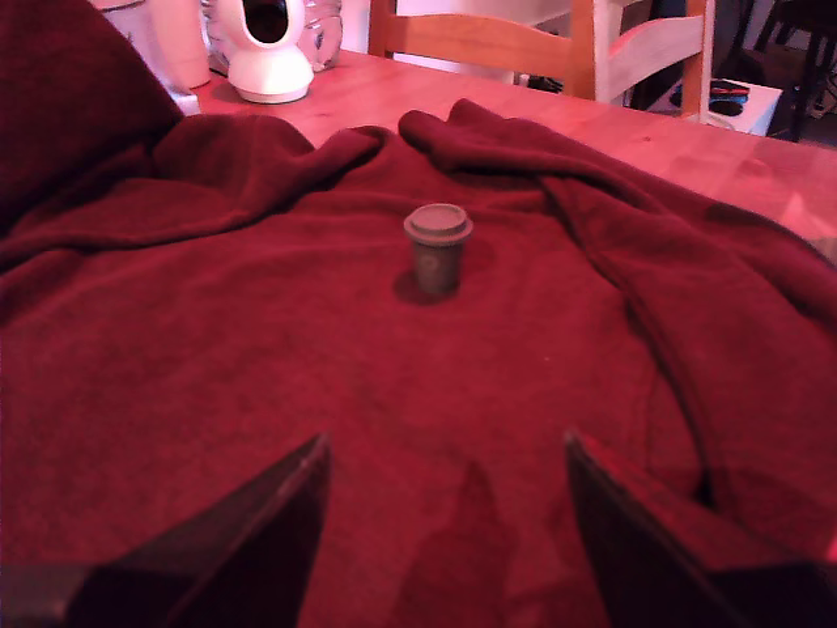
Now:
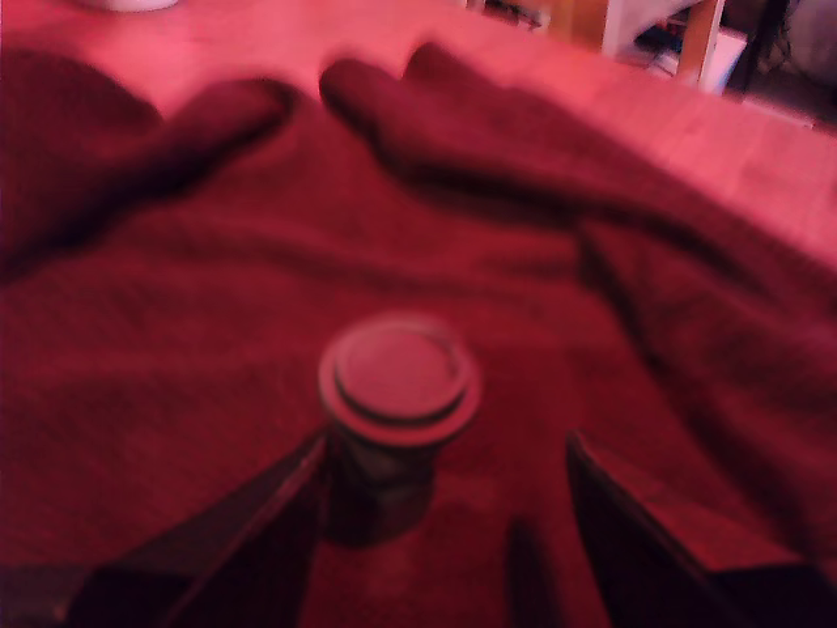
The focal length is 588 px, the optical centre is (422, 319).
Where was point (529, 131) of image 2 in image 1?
[520, 141]
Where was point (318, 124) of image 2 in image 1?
[398, 147]
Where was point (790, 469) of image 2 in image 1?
[635, 270]
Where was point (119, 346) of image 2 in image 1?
[310, 242]
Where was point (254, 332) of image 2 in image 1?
[371, 236]
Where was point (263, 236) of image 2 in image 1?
[372, 198]
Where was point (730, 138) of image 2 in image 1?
[672, 142]
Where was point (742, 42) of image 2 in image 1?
[779, 91]
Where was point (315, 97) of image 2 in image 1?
[397, 135]
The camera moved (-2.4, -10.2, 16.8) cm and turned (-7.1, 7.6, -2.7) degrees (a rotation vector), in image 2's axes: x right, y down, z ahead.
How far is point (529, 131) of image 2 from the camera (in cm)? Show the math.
Same point in image 1: (520, 141)
Lens distortion: small
With the camera's turn undone = (520, 141) rotated by (7.1, -7.6, 2.7) degrees = (454, 64)
Parallax in x = 454 - 529 = -75 px
Pixels from centre = 454 - 422 = 32 px
Depth = (focal length × move right - pixels from centre × move ahead) / parallax = (588 × (-2.4) - 32 × 16.8) / (-75) = (-1411.2 - 537.6) / (-75) = -1948.8 / (-75) = 26.0 cm
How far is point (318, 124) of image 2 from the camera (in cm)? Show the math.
Same point in image 1: (398, 147)
Lens distortion: small
With the camera's turn undone = (398, 147) rotated by (7.1, -7.6, 2.7) degrees = (326, 58)
Parallax in y = 58 - 124 = -66 px
Pixels from centre = 58 - 319 = -261 px
Depth = (focal length × move down - pixels from centre × move ahead) / parallax = (588 × (-10.2) - (-261) × 16.8) / (-66) = (-5997.6 - (-4384.8)) / (-66) = -1612.8 / (-66) = 24.4 cm
